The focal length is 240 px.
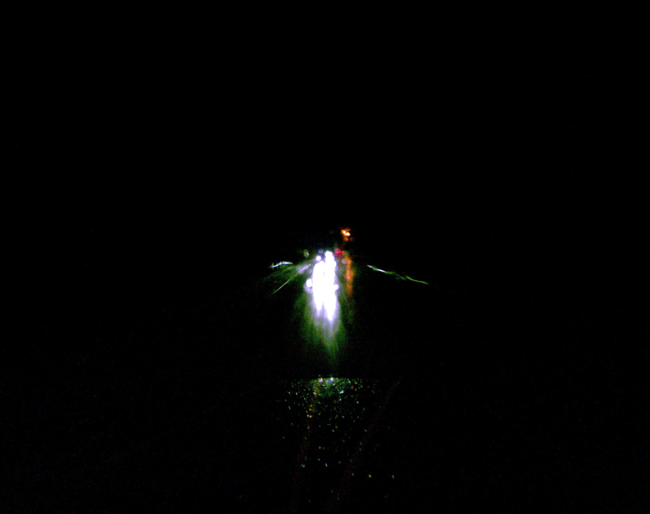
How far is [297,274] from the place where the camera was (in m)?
18.1

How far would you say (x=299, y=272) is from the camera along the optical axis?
19766mm

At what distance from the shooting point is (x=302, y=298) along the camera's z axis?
8.99m

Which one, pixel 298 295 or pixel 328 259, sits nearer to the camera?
pixel 298 295

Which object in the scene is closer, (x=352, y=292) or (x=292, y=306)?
(x=292, y=306)

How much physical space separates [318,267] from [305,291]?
15824 millimetres

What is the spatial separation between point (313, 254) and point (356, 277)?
51.5 meters

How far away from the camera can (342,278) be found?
15201 mm

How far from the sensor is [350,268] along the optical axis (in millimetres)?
24373

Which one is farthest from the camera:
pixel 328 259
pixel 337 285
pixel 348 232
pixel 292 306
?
pixel 348 232

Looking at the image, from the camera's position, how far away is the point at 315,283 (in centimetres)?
1336

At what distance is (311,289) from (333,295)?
211 centimetres

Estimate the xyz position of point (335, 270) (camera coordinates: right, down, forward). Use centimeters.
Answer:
(98, 124, 2184)

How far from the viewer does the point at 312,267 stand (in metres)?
26.5

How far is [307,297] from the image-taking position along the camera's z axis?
30.5ft

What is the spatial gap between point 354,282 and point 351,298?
180 inches

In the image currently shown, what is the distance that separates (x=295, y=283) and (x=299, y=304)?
5.26 m

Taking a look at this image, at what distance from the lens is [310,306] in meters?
7.68

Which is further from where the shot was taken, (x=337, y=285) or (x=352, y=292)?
(x=337, y=285)

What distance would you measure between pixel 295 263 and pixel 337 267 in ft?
33.9

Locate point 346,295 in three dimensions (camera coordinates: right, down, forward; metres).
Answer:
(0.83, 1.51, 9.33)

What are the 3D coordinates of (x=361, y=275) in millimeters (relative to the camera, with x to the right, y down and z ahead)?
(2670, 1317, 17232)

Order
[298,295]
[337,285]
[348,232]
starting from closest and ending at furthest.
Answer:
1. [298,295]
2. [337,285]
3. [348,232]
